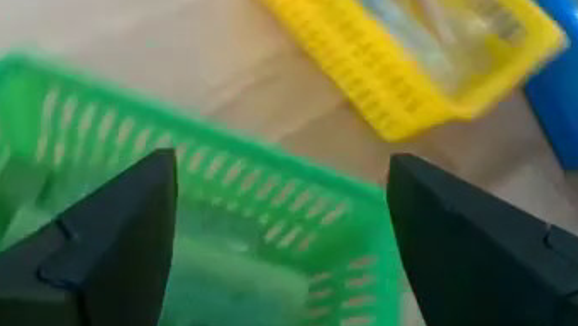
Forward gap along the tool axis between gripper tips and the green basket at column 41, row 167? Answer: 0.076 m
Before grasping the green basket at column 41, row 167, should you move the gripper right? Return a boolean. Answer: False
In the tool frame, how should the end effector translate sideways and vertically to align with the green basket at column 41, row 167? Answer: Left: 0.077 m and down: 0.038 m
